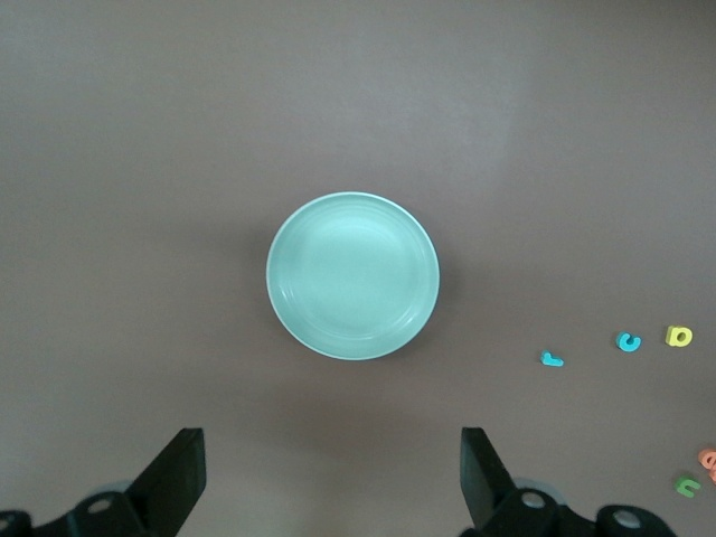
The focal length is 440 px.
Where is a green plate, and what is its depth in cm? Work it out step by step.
Location: (354, 273)
Endpoints: (266, 276), (439, 276)
Span in pixels = 439 - 266 = 173 px
Physical span ≈ 19.7 cm
Depth = focal length × physical span / span in pixels = 440 × 19.7 / 173 = 50.1 cm
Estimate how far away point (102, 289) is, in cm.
53.9
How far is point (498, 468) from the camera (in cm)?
12.0
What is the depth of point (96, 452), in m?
0.59
